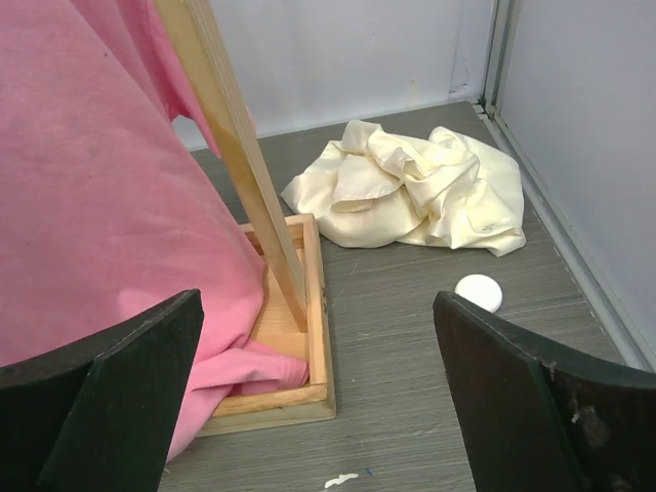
Prompt: Depth estimate for the point at (x=464, y=44), please. (Unit: centimeters)
Response: 65.6

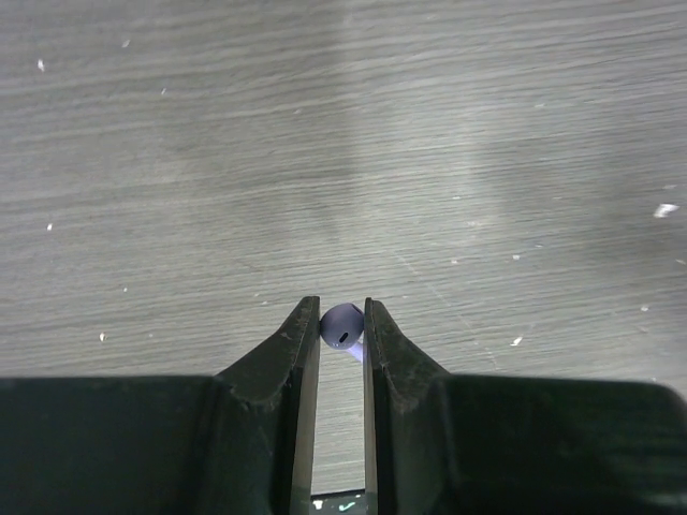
Prompt: Depth estimate for the point at (x=207, y=203), please. (Unit: centimeters)
Response: 20.1

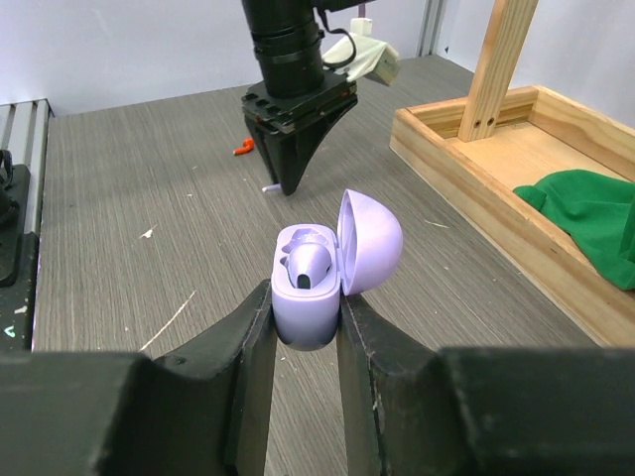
Prompt: Depth estimate for the point at (x=490, y=59), please. (Unit: centimeters)
Response: 43.8

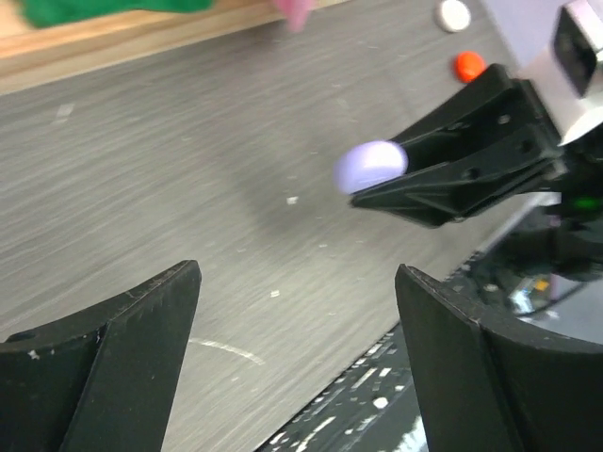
Prompt: Depth estimate for the point at (x=500, y=29), please. (Unit: centimeters)
Response: 64.2

